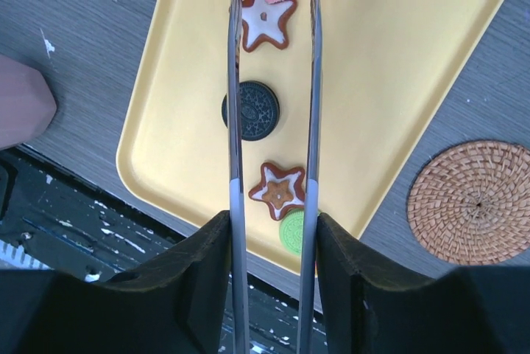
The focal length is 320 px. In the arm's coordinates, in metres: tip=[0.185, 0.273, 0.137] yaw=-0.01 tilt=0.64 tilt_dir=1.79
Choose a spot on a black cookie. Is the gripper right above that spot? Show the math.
Black cookie: at (260, 113)
Where the gripper would land: (297, 167)
Error right in the image ≈ -0.029 m
Error up in the image ≈ 0.044 m
Image right, in the arm's axes = (cos(yaw), sin(yaw)) = (cos(-0.01), sin(-0.01)) = (1.000, -0.010)
Image up, in the arm's axes = (-sin(yaw), cos(yaw)) = (0.010, 1.000)
Move = error right × image right + error up × image up = -0.029 × (1.000, -0.010) + 0.044 × (0.010, 1.000) = (-0.029, 0.044) m
Target = tip + move = (0.185, 0.273) + (-0.029, 0.044) = (0.156, 0.317) m
Distance to move = √((-0.029)² + 0.044²) = 0.053 m
Lined up (within 0.02 m)? 0.053 ≥ 0.02, so no
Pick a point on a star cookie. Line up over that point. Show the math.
Star cookie: at (279, 191)
Where the gripper would land: (297, 167)
Error right in the image ≈ -0.014 m
Error up in the image ≈ -0.019 m
Image right, in the arm's axes = (cos(yaw), sin(yaw)) = (cos(-0.01), sin(-0.01)) = (1.000, -0.010)
Image up, in the arm's axes = (-sin(yaw), cos(yaw)) = (0.010, 1.000)
Move = error right × image right + error up × image up = -0.014 × (1.000, -0.010) + (-0.019) × (0.010, 1.000) = (-0.014, -0.019) m
Target = tip + move = (0.185, 0.273) + (-0.014, -0.019) = (0.171, 0.254) m
Distance to move = √((-0.014)² + (-0.019)²) = 0.024 m
Lined up already (within 0.02 m)? 0.024 ≥ 0.02, so no
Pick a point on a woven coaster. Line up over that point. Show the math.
Woven coaster: at (481, 197)
Where the gripper would land: (297, 167)
Error right in the image ≈ 0.145 m
Error up in the image ≈ -0.020 m
Image right, in the arm's axes = (cos(yaw), sin(yaw)) = (cos(-0.01), sin(-0.01)) = (1.000, -0.010)
Image up, in the arm's axes = (-sin(yaw), cos(yaw)) = (0.010, 1.000)
Move = error right × image right + error up × image up = 0.145 × (1.000, -0.010) + (-0.020) × (0.010, 1.000) = (0.145, -0.021) m
Target = tip + move = (0.185, 0.273) + (0.145, -0.021) = (0.330, 0.252) m
Distance to move = √(0.145² + (-0.021)²) = 0.147 m
Lined up already (within 0.02 m)? 0.147 ≥ 0.02, so no
